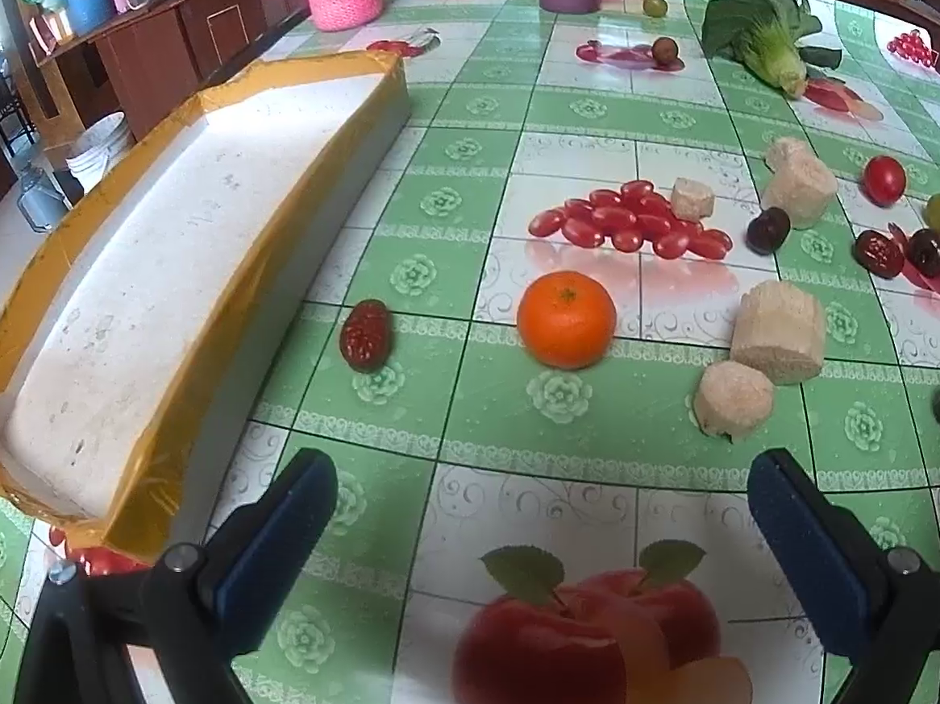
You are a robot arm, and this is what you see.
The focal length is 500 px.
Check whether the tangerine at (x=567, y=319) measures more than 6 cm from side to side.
no

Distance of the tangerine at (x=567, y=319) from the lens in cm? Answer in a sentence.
The tangerine at (x=567, y=319) is at a depth of 16.6 cm.

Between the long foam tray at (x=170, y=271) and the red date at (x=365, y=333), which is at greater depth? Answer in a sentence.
Depth comparison of the long foam tray at (x=170, y=271) and the red date at (x=365, y=333): the farther is the long foam tray.

